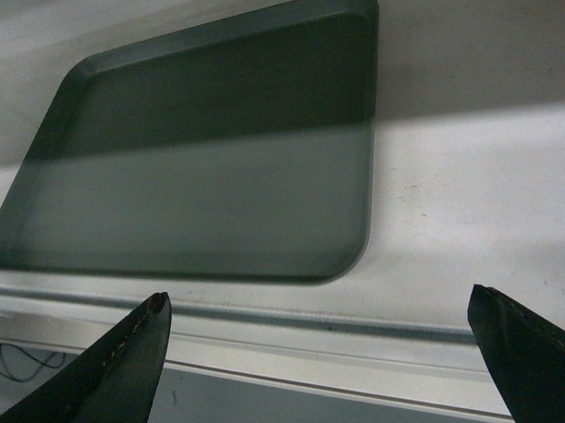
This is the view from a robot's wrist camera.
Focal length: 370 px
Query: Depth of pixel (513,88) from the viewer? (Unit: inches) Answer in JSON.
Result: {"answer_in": 9.0}
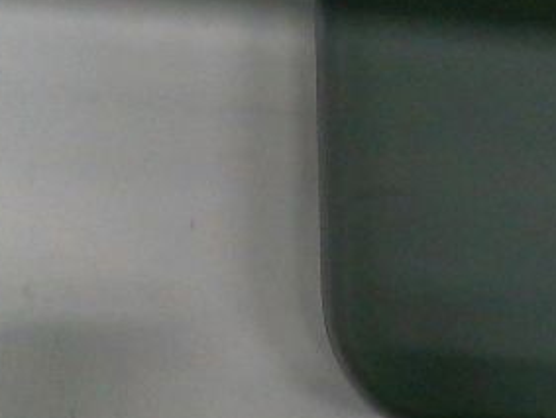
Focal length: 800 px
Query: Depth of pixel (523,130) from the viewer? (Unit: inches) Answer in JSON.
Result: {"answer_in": 8.1}
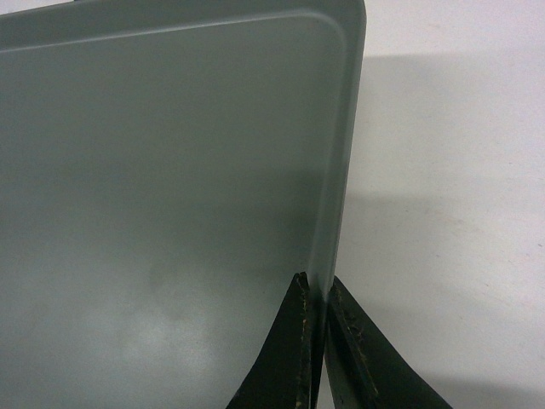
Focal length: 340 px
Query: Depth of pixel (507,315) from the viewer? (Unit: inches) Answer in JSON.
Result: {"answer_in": 5.3}
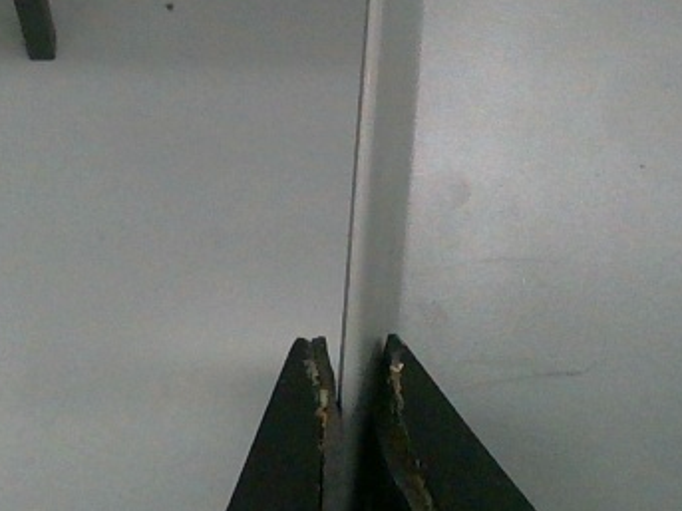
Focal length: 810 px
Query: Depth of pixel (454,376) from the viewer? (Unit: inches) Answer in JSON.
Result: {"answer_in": 4.2}
